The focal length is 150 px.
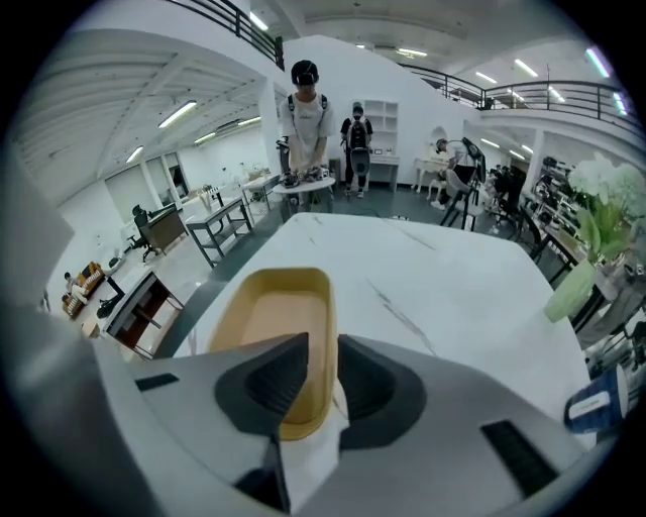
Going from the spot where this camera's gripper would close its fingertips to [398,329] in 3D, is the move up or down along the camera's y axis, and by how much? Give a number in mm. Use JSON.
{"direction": "down", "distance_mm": 33}

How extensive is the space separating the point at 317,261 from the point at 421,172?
3.697 m

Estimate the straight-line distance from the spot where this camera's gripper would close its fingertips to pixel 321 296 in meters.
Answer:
0.090

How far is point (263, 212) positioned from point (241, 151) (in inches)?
121.63

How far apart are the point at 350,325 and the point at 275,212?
104.12 inches

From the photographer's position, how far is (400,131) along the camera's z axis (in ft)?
7.866

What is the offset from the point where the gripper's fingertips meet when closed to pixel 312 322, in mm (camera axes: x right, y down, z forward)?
(-8, 24, 70)

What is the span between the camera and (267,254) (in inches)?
11.62

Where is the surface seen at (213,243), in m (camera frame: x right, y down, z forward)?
(-1.259, -0.174, 1.489)

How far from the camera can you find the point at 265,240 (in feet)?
5.962

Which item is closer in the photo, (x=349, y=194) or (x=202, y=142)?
(x=349, y=194)

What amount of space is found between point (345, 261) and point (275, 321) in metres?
0.154

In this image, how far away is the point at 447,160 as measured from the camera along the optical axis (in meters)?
2.460

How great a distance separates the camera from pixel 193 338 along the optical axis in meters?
0.159

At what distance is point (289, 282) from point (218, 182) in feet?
20.314

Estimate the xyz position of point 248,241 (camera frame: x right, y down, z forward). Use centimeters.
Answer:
(-98.4, -22.5, 183.5)

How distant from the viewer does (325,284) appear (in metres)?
0.183

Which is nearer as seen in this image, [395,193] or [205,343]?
[205,343]

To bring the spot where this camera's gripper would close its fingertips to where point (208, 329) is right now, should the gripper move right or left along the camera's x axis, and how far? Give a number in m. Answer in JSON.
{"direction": "left", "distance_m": 0.157}

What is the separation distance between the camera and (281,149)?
78.87 inches

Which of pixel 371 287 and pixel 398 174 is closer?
pixel 371 287

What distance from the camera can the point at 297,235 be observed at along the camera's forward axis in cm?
34.4

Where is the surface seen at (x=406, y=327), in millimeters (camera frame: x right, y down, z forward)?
(100, 84, 165)

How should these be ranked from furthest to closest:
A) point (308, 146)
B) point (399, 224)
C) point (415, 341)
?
point (308, 146)
point (399, 224)
point (415, 341)

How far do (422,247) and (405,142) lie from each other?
3618 millimetres

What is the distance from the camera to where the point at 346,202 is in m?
2.566

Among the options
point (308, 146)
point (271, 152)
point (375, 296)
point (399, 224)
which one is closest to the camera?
point (375, 296)
